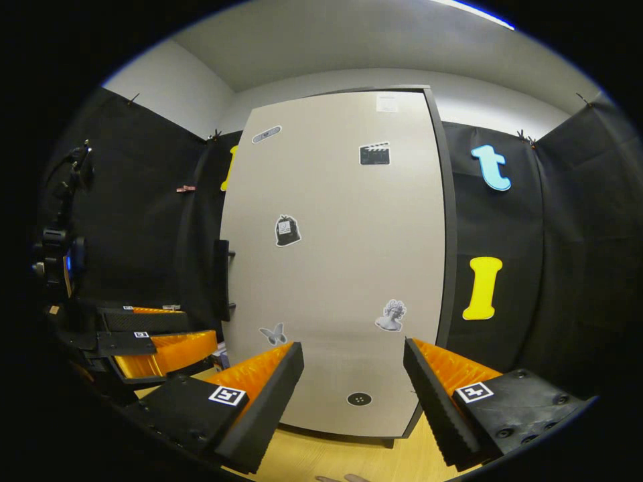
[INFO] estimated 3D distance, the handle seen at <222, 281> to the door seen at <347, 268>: 207 millimeters
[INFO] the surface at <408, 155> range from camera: 281 millimeters
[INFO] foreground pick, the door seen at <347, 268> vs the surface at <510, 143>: the door seen at <347, 268>
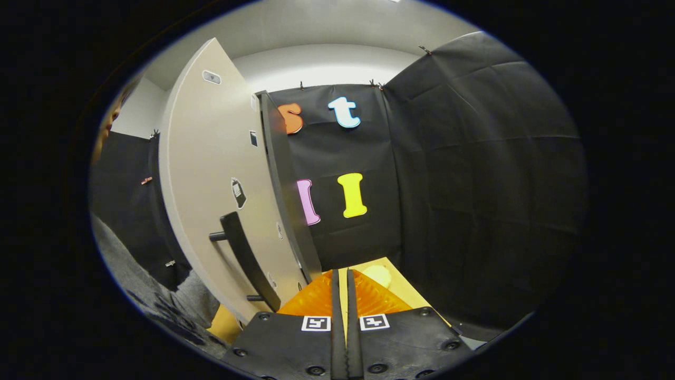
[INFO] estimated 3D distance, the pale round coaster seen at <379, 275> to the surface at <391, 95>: 1252 millimeters
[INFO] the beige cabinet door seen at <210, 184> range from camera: 152 millimeters
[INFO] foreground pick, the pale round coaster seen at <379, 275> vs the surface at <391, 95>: the pale round coaster seen at <379, 275>
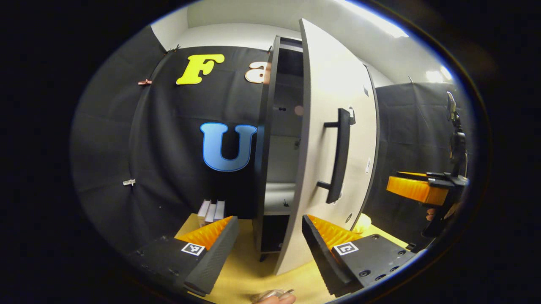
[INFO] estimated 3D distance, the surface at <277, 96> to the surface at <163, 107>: 674 millimeters
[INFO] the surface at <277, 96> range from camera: 592 millimeters
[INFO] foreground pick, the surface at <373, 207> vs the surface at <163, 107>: the surface at <163, 107>
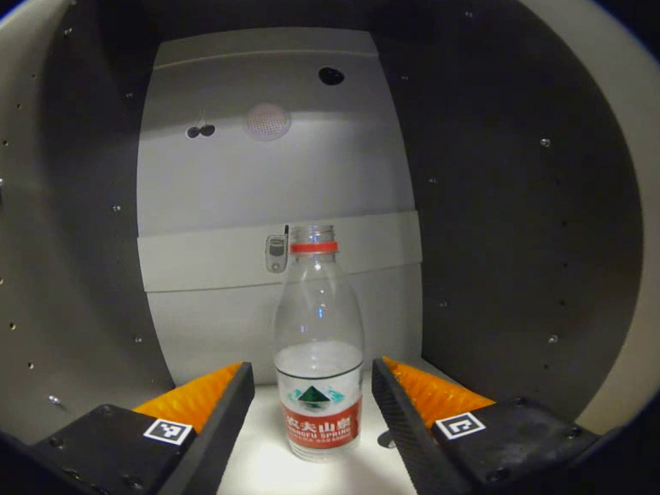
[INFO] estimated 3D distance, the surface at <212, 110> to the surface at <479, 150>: 318 millimeters
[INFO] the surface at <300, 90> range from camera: 312 millimeters
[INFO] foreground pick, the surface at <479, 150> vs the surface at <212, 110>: the surface at <479, 150>
